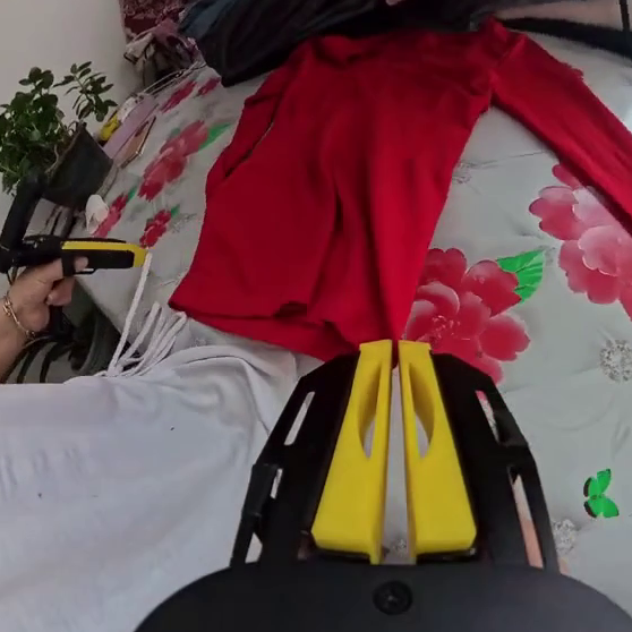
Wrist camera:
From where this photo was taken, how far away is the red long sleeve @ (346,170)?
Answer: 328 mm
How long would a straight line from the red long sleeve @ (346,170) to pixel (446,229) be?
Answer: 131 mm
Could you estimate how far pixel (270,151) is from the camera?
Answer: 406 mm
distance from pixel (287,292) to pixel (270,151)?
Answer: 227 mm
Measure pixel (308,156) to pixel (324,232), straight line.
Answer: 129 mm
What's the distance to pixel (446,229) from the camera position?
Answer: 269 mm
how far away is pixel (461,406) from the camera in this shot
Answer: 80 mm
